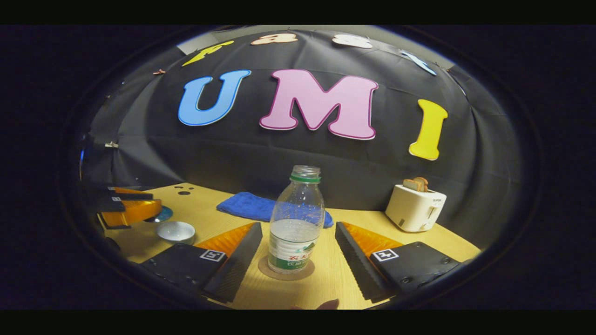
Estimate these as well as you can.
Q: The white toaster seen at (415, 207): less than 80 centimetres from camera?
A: Yes.
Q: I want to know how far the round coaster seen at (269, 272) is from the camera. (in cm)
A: 21 centimetres.
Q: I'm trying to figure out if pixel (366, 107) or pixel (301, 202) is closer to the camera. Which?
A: Pixel (301, 202).
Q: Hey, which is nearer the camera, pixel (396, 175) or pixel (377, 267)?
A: Pixel (377, 267).
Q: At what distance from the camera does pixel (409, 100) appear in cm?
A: 44 centimetres.
